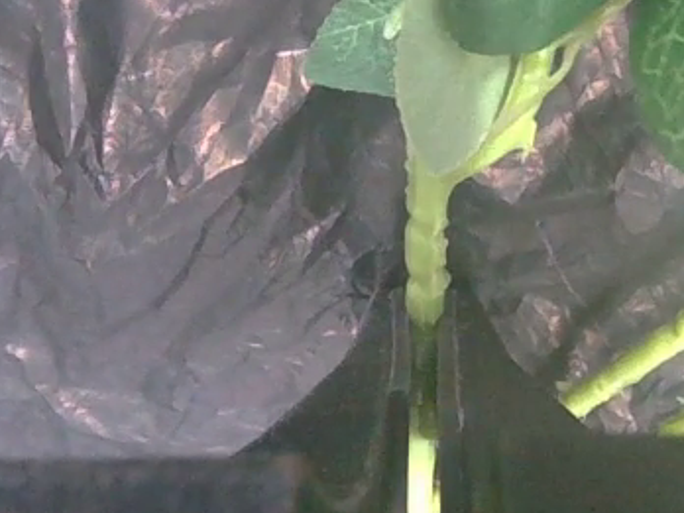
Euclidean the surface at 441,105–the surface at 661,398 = 3 inches
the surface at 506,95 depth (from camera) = 4 inches
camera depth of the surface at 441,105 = 4 inches
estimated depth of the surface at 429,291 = 5 inches
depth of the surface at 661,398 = 6 inches
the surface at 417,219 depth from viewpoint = 5 inches
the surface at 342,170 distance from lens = 5 inches
